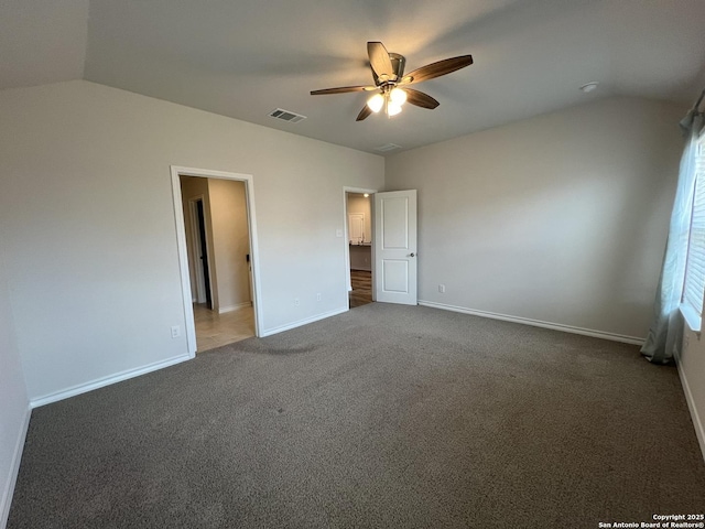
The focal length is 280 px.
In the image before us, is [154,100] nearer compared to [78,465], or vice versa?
[78,465]

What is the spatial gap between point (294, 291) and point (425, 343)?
1926mm

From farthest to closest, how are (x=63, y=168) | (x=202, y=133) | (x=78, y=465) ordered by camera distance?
(x=202, y=133)
(x=63, y=168)
(x=78, y=465)

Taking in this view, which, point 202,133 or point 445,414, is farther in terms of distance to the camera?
point 202,133

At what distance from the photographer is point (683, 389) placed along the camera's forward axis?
2.27m

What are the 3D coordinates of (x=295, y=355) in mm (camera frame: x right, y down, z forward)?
(-632, 1013, 3135)

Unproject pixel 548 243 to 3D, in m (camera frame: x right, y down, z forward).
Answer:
(2.50, -0.27, 3.59)

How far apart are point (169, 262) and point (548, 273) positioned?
449 centimetres

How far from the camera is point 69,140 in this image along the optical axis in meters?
2.34

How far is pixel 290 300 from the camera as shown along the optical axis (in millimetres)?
4008

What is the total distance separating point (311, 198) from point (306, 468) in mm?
3339

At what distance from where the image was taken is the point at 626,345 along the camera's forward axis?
123 inches

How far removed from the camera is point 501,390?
235cm

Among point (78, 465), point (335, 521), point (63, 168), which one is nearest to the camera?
point (335, 521)

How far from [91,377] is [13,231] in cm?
135

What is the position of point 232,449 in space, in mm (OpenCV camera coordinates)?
(-764, 1179, 1798)

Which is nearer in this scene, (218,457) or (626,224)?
(218,457)

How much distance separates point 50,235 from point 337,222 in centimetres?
319

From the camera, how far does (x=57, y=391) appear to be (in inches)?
94.1

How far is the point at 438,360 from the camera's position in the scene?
9.53 ft

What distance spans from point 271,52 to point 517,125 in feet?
10.5

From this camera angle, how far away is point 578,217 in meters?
3.35

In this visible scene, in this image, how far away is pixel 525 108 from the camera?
3.24m
